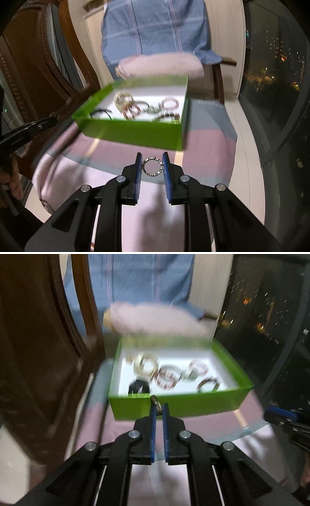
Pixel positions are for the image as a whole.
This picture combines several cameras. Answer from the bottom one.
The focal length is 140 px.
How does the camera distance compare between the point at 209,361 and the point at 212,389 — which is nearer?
the point at 212,389

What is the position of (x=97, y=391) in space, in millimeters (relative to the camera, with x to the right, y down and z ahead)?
(-110, 23, 252)

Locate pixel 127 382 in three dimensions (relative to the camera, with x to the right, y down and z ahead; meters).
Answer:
(-0.066, 0.006, 0.328)

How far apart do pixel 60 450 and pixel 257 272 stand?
1281 mm

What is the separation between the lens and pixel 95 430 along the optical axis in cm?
19.5

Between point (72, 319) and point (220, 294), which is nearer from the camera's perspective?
point (72, 319)

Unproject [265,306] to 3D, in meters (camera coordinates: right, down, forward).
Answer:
(0.739, -0.476, 0.613)

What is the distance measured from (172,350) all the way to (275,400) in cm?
74.5

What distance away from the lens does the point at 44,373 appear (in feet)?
0.399

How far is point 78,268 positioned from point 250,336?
3.532ft

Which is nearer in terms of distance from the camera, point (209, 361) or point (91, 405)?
point (91, 405)

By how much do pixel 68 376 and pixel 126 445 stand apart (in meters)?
0.156

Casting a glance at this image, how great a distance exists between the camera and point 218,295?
3.129ft

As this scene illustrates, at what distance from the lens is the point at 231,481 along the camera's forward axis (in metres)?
0.045

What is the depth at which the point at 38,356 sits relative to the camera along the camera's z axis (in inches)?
4.36

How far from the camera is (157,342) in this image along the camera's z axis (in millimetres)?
370

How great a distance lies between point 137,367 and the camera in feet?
1.103

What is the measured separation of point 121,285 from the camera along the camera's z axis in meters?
0.783

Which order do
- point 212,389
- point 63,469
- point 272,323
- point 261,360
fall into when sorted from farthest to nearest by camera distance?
1. point 261,360
2. point 272,323
3. point 212,389
4. point 63,469

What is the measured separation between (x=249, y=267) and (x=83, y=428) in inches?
52.40

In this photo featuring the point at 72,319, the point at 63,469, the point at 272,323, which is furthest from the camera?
the point at 272,323

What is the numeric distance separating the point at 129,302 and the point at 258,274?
3.229 ft

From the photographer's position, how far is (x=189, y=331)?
1.391ft
